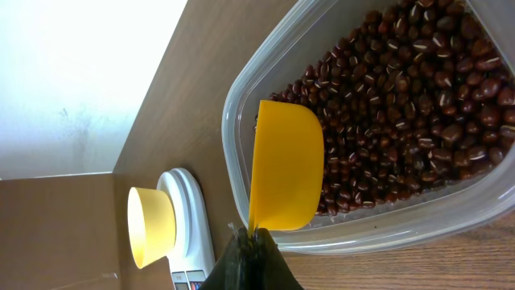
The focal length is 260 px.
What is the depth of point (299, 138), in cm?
11.3
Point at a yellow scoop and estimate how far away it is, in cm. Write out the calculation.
Position in the image: (288, 144)
Edges: (253, 166), (323, 171)
Size in pixels = sqrt((323 - 253)**2 + (171 - 166)**2) = 70 px
Actual size ~ 3.1 cm
Depth = focal length * actual size / size in pixels = 260 * 3.1 / 70 = 11.5 cm
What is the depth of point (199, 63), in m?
0.409
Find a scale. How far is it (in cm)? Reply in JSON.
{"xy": [190, 257], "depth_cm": 37.7}
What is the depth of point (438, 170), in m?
0.115
